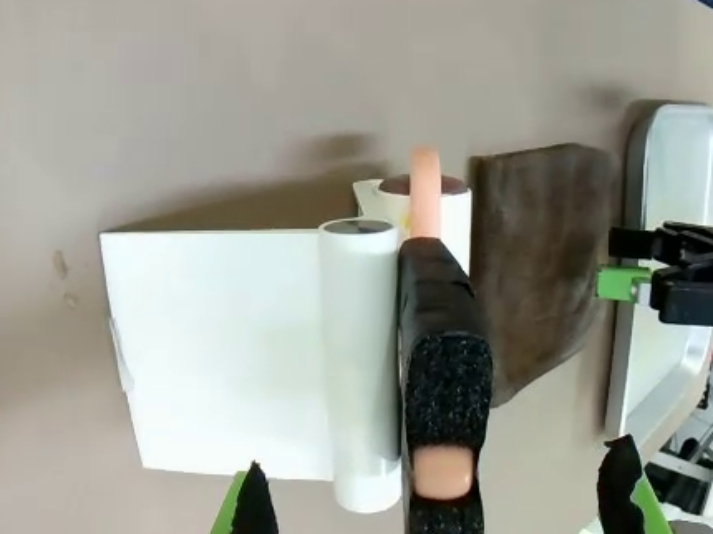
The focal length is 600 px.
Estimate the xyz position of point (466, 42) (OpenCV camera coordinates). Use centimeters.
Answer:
(6.2, -12.9, 32.5)

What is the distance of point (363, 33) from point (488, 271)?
0.163 meters

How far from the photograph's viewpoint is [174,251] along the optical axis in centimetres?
21.0

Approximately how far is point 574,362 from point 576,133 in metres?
0.194

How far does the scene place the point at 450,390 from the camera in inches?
5.28

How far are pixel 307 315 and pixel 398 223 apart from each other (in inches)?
2.60

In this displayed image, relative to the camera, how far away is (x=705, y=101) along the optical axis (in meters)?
0.619

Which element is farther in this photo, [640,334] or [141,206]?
[640,334]

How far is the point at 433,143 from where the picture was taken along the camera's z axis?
1.061 ft

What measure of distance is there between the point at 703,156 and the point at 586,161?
1.107ft

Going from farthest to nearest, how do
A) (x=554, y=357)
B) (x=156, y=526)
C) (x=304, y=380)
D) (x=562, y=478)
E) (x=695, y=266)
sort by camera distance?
(x=562, y=478) → (x=554, y=357) → (x=695, y=266) → (x=156, y=526) → (x=304, y=380)

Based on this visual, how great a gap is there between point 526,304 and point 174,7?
293 mm

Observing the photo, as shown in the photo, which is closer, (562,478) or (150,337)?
(150,337)

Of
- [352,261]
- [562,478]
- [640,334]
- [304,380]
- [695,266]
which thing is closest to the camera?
[352,261]

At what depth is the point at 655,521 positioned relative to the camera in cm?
9.7

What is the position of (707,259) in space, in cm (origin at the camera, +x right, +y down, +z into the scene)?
(24.4, -0.6, 37.1)

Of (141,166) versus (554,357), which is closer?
(141,166)

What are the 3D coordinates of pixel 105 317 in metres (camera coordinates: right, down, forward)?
(-0.098, 0.019, 0.221)

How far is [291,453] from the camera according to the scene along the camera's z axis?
0.743ft

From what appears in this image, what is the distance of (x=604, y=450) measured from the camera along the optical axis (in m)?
0.590

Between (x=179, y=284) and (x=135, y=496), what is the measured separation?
105mm

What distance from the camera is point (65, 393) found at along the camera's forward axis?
0.214 metres

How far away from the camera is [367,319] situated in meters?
0.191
